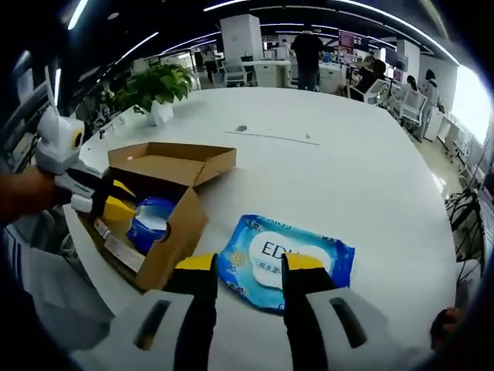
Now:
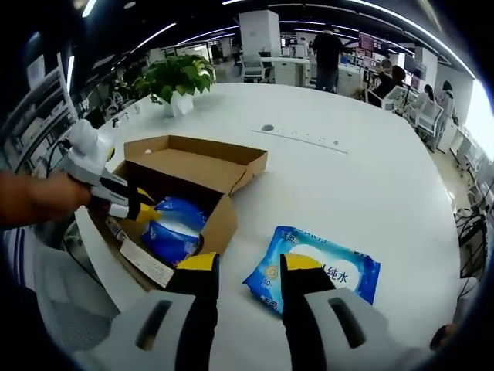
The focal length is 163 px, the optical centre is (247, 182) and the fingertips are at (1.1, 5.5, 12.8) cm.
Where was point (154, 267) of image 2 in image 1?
[131, 256]
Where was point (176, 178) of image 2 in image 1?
[152, 177]
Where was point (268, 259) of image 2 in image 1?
[233, 245]
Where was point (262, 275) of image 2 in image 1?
[226, 261]
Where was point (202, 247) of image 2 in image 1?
[169, 236]
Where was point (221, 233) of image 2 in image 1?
[189, 223]
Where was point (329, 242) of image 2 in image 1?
[293, 228]
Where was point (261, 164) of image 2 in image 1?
[229, 161]
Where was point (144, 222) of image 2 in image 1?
[126, 220]
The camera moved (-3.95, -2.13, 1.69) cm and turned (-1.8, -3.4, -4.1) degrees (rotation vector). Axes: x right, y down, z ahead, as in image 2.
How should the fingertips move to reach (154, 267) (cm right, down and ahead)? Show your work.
Same point in image 1: (131, 256)
Lens distortion: noticeable, but triangulation still works here
Without the rotation = (131, 256) rotated by (1.8, 3.4, 4.1) degrees = (142, 239)
Parallax in y = 239 - 267 = -28 px
Pixels from centre = 239 - 182 = 57 px
Depth = (focal length * move down - pixels from centre * move ahead) / parallax = (163 * (-2.13) - 57 * 1.69) / (-28) = (-347.19 - 96.33) / (-28) = -443.52 / (-28) = 15.8 cm
Right of the camera: about -11.5 cm
Down from the camera: about 10.6 cm
Offset = (right, down, depth) - fingertips = (-11.5, 10.6, 15.8) - (1.1, 5.5, 12.8) = (-12.6, 5.1, 3.0) cm
Would closing now pinch that exact spot? no
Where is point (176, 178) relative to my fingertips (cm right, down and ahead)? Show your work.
Same point in image 1: (152, 177)
Lens distortion: too large to triangulate
Depth: about 24.2 cm
Right of the camera: about -11.4 cm
Down from the camera: about -0.7 cm
Offset = (right, down, depth) - fingertips = (-11.4, -0.7, 24.2) - (1.1, 5.5, 12.8) = (-12.5, -6.2, 11.4) cm
Would closing now pinch that exact spot? no
